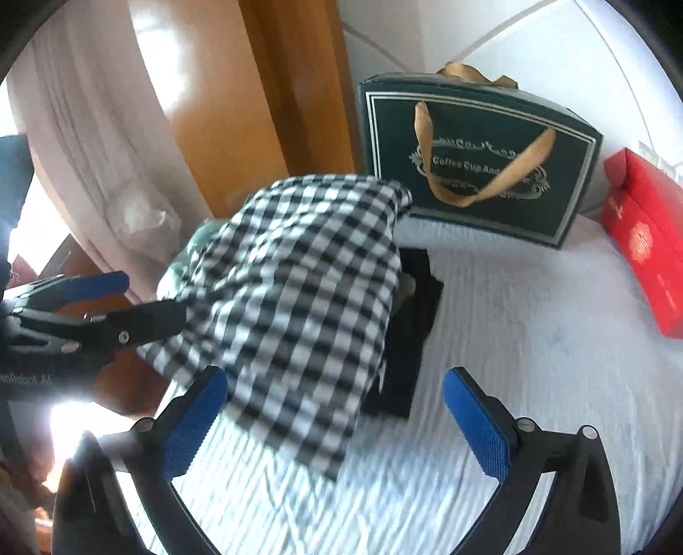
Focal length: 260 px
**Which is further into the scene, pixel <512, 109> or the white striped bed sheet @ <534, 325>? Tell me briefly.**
The white striped bed sheet @ <534, 325> is the farther one.

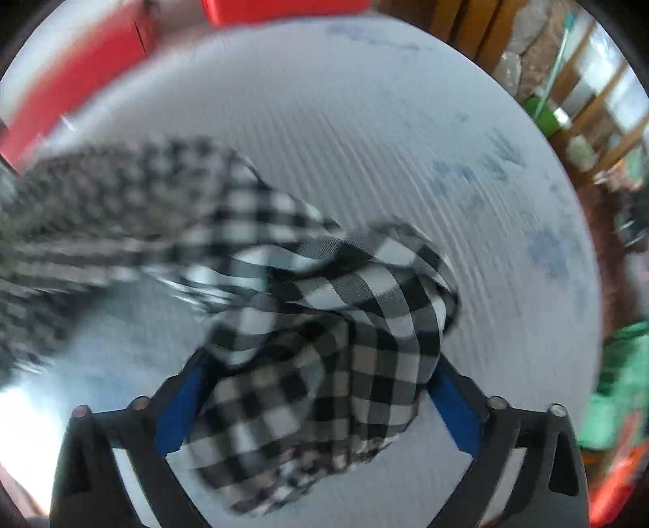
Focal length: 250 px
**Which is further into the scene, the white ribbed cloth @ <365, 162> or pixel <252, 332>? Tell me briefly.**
The white ribbed cloth @ <365, 162> is the farther one.

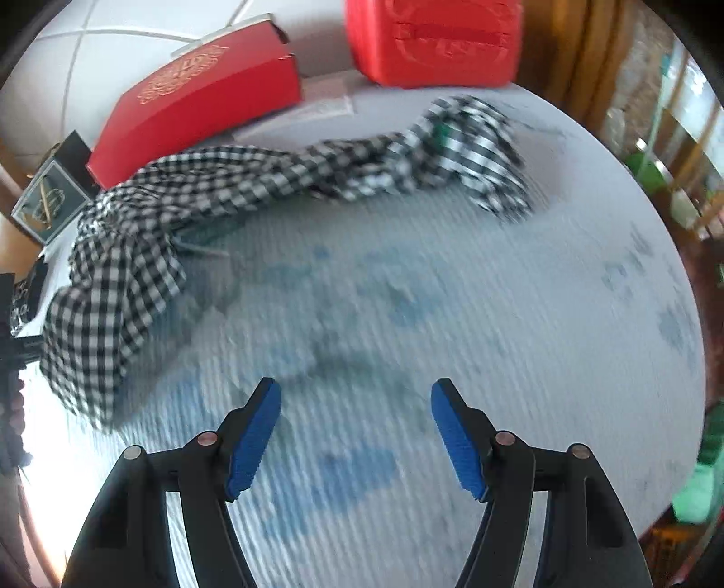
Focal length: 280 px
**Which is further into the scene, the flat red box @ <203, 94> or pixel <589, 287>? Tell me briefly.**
The flat red box @ <203, 94> is the farther one.

